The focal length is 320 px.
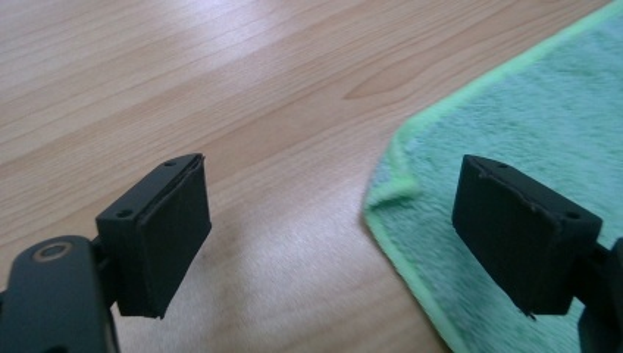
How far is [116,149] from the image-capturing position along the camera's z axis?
129 mm

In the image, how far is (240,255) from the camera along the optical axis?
0.362 ft

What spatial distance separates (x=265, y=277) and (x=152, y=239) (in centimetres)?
4.8

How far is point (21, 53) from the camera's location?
5.96 inches

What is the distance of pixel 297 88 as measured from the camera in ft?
0.47

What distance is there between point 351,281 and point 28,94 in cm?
16.0

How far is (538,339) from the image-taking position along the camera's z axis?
3.83 inches

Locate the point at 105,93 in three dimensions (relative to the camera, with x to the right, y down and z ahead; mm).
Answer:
(-92, -37, 141)

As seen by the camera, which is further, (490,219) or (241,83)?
(241,83)

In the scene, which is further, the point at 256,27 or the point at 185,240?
the point at 256,27

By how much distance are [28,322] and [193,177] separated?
4.5 cm

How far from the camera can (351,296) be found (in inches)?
4.11

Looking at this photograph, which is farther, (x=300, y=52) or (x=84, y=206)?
(x=300, y=52)

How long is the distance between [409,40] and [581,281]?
126 millimetres

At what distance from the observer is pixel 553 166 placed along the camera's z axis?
4.91 inches

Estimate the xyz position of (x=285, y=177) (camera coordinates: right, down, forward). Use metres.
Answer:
(-0.010, 0.000, 0.123)

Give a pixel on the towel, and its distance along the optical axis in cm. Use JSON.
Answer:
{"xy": [515, 147], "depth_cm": 12.9}

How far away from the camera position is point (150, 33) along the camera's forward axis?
0.16 metres
